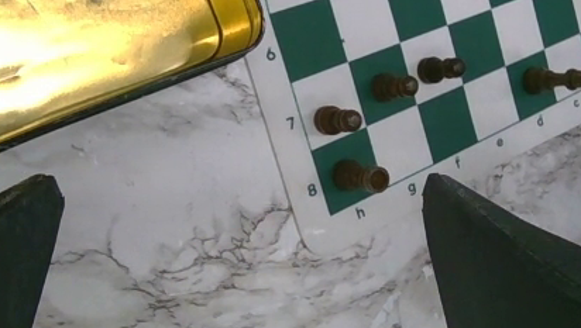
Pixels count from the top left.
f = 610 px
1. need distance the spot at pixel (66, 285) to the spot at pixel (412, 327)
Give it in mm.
The distance is about 197mm.
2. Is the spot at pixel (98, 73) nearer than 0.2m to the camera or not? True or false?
false
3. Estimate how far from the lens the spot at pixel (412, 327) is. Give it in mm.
Approximately 364mm.
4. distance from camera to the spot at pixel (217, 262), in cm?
Close to 30.4cm.
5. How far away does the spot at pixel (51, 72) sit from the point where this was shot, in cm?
It's about 25.7cm away.
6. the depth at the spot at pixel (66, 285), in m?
It's about 0.271m away.
